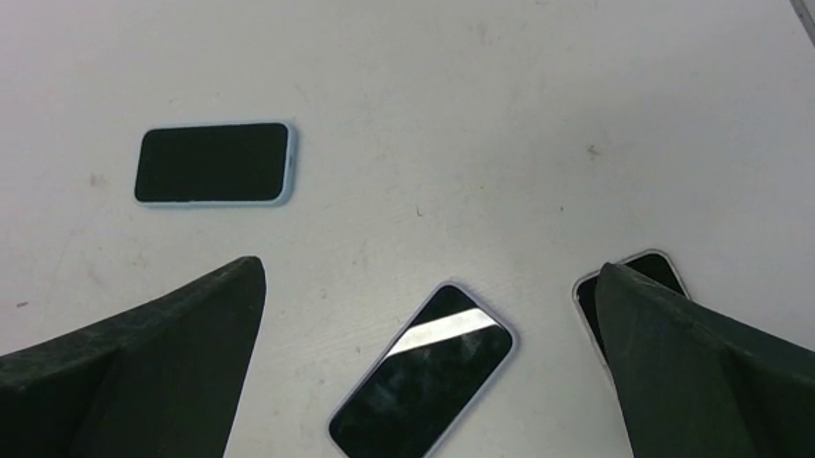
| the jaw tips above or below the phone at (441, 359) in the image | above |
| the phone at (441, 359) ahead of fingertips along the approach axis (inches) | 3.5 |
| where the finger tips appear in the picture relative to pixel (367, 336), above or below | above |
